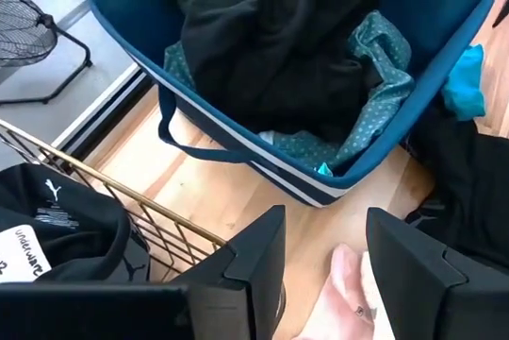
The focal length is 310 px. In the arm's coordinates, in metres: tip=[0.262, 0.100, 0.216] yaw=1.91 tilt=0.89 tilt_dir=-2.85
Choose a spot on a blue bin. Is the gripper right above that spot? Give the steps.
Blue bin: at (438, 24)
Where the gripper would land: (296, 305)
Gap right in the image ≈ 0.154 m
Gap up in the image ≈ 0.283 m
Image right, in the arm's axes = (cos(yaw), sin(yaw)) = (cos(1.91), sin(1.91)) = (-0.333, 0.943)
Image up, in the arm's axes = (-sin(yaw), cos(yaw)) = (-0.943, -0.333)
Move = gap right × image right + gap up × image up = 0.154 × (-0.333, 0.943) + 0.283 × (-0.943, -0.333) = (-0.318, 0.051) m
Goal = tip + move = (0.262, 0.100) + (-0.318, 0.051) = (-0.056, 0.151) m
Distance to move = √((-0.318)² + 0.051²) = 0.322 m
Lined up (within 0.02 m)? 0.322 ≥ 0.02, so no
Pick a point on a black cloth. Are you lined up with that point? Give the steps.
Black cloth: at (276, 74)
Where the gripper would land: (296, 305)
Gap right in the image ≈ -0.027 m
Gap up in the image ≈ 0.189 m
Image right, in the arm's axes = (cos(yaw), sin(yaw)) = (cos(1.91), sin(1.91)) = (-0.333, 0.943)
Image up, in the arm's axes = (-sin(yaw), cos(yaw)) = (-0.943, -0.333)
Move = gap right × image right + gap up × image up = -0.027 × (-0.333, 0.943) + 0.189 × (-0.943, -0.333) = (-0.169, -0.088) m
Goal = tip + move = (0.262, 0.100) + (-0.169, -0.088) = (0.093, 0.012) m
Distance to move = √((-0.169)² + (-0.088)²) = 0.191 m
Lined up (within 0.02 m)? 0.191 ≥ 0.02, so no
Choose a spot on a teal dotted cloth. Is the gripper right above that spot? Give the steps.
Teal dotted cloth: at (377, 42)
Where the gripper would land: (296, 305)
Gap right in the image ≈ 0.082 m
Gap up in the image ≈ 0.255 m
Image right, in the arm's axes = (cos(yaw), sin(yaw)) = (cos(1.91), sin(1.91)) = (-0.333, 0.943)
Image up, in the arm's axes = (-sin(yaw), cos(yaw)) = (-0.943, -0.333)
Move = gap right × image right + gap up × image up = 0.082 × (-0.333, 0.943) + 0.255 × (-0.943, -0.333) = (-0.268, -0.008) m
Goal = tip + move = (0.262, 0.100) + (-0.268, -0.008) = (-0.006, 0.092) m
Distance to move = √((-0.268)² + (-0.008)²) = 0.268 m
Lined up (within 0.02 m)? 0.268 ≥ 0.02, so no
